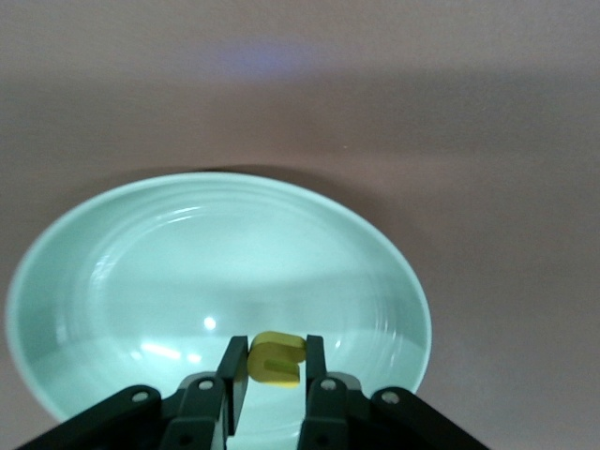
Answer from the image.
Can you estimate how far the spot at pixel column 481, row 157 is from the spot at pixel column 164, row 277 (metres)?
0.160 m
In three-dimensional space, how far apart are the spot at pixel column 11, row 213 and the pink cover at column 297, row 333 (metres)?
I'd need a view that shows the pink cover, and this one doesn't.
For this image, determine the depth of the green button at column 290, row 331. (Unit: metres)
I can't see the green button here.
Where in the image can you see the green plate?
column 188, row 272
